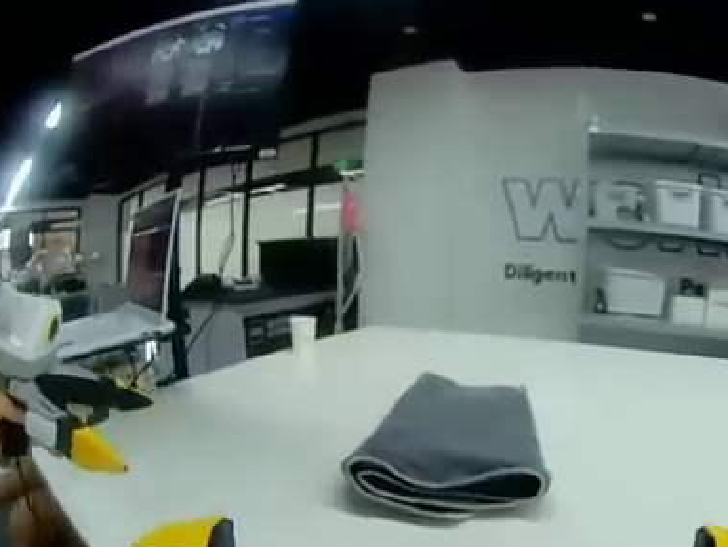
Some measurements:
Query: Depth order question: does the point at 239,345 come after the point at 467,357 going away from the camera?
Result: Yes.
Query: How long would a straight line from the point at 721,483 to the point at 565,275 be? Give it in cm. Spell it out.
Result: Two hundred fifty-one centimetres.
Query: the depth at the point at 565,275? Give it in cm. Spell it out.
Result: Two hundred fifty-seven centimetres.
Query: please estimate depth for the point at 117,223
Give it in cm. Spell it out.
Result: Five hundred fifty-four centimetres.
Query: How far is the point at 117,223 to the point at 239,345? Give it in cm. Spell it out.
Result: Four hundred sixty-nine centimetres.
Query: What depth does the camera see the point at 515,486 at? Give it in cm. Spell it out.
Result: Thirty-two centimetres.
